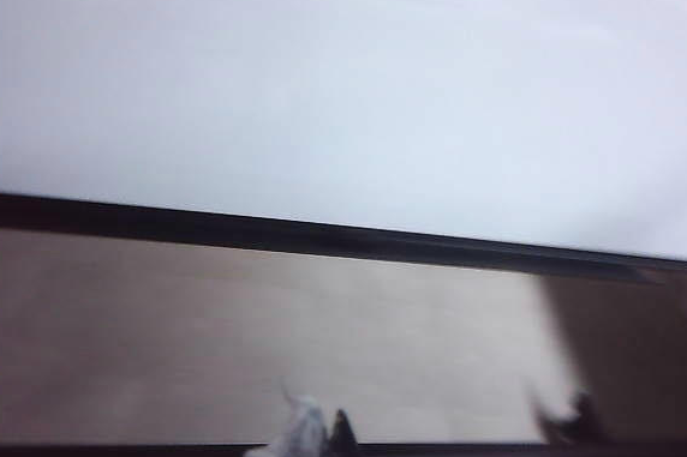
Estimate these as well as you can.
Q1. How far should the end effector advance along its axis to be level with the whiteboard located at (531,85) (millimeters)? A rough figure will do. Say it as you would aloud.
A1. Three hundred fifty-six millimetres

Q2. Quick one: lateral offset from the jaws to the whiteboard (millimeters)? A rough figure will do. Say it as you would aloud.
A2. One hundred twenty-five millimetres to the right

